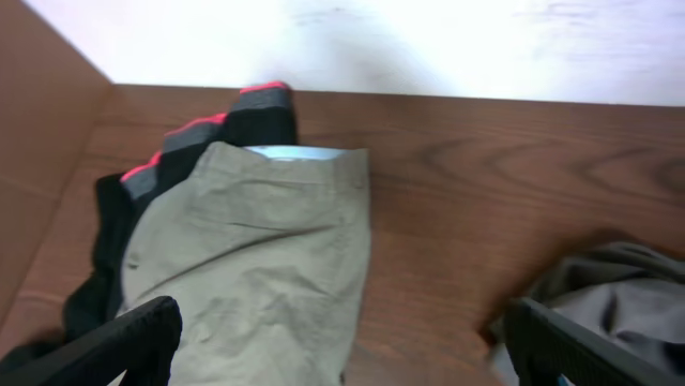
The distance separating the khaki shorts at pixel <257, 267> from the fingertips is 32 cm.
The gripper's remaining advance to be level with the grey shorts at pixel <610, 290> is 21 cm.
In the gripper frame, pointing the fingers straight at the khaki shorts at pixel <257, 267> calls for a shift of 10 cm to the left and 18 cm down.
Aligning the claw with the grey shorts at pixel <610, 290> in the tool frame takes 28 cm to the right and 18 cm down.
